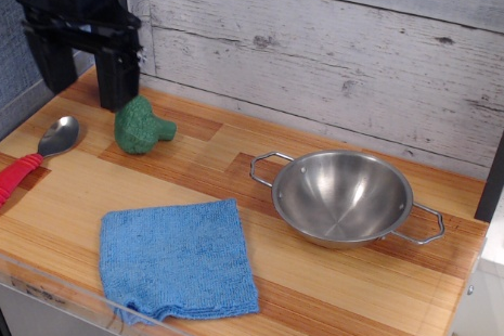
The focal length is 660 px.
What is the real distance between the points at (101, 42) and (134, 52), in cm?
2.8
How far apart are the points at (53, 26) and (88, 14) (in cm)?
4.3
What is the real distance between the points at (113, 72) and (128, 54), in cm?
1.5
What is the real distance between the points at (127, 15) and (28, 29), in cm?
7.7
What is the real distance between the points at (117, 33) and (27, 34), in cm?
7.1
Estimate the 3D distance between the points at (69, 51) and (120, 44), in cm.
7.4
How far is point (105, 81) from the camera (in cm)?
44.3
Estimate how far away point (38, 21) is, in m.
0.46
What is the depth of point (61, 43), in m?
0.46
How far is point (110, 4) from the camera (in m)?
0.44
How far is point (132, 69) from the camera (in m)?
0.46
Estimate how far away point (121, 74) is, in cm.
43.7
